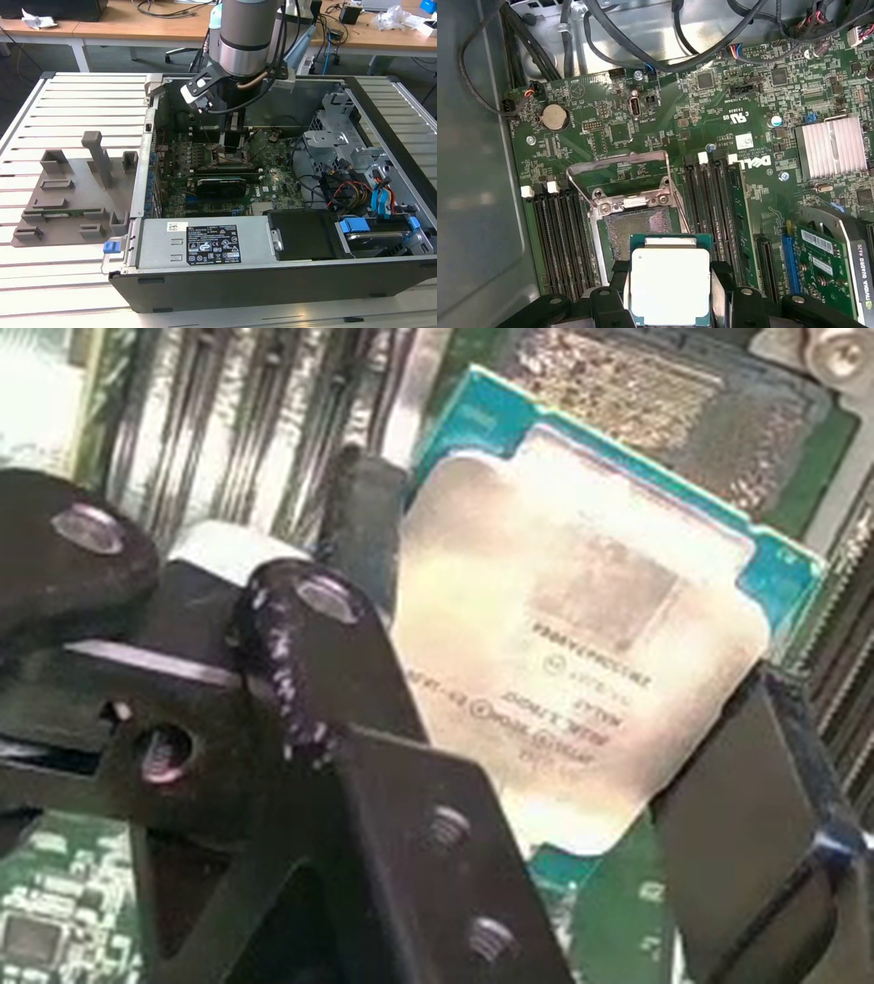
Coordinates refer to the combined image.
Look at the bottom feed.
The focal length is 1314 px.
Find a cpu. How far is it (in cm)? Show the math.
Position in the image: (587, 644)
Edges: (411, 499), (704, 738)
Apparent span = sqrt((704 - 411)**2 + (738 - 499)**2) = 378 px
Real span ~ 4.3 cm
Depth = focal length * real span / apparent span = 1314 * 4.3 / 378 = 14.9 cm
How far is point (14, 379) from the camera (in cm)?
20.2
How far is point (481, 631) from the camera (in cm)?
14.1
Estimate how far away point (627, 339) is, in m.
0.198
